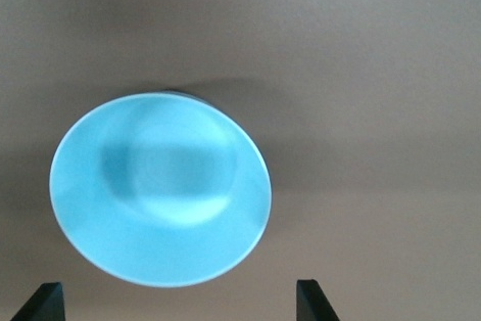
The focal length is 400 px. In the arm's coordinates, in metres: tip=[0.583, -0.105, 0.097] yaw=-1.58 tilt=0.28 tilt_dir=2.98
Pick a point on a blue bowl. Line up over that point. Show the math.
Blue bowl: pixel (161, 189)
Where the gripper would land: (194, 180)
Error right in the image: about -0.022 m
Error up in the image: about -0.006 m
Image right, in the arm's axes = (cos(yaw), sin(yaw)) = (cos(-1.58), sin(-1.58)) = (-0.009, -1.000)
Image up, in the arm's axes = (-sin(yaw), cos(yaw)) = (1.000, -0.009)
Move = error right * image right + error up * image up = -0.022 * (-0.009, -1.000) + (-0.006) * (1.000, -0.009) = (-0.006, 0.022) m
Goal = tip + move = (0.583, -0.105) + (-0.006, 0.022) = (0.577, -0.083) m
Length of the move = sqrt((-0.006)^2 + 0.022^2) = 0.023 m
Lined up already (within 0.02 m)? 0.023 >= 0.02, so no
